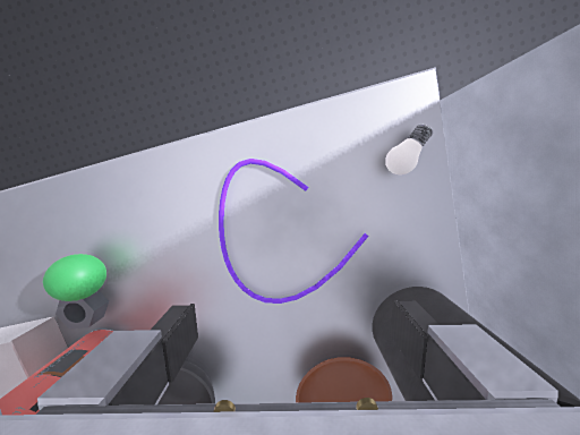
The bowl at (343, 382) further away than the ball at (74, 278)? (yes/no) yes
How far from the camera would you say the point at (542, 232) is? (Unit: centimeters) Use a full sentence. The distance from the camera to the point at (542, 232) is 27.4 centimeters.
Taking the bulb at (408, 151) as the closer one, how much farther is the nut at (76, 313)? (Unit: centimeters) Use a full sentence. The nut at (76, 313) sits deeper in the scene than the bulb at (408, 151), by 4.4 centimeters.
What is the depth value of the point at (296, 31)? (Unit: centimeters) Use a full sentence. The depth of the point at (296, 31) is 73.3 centimeters.
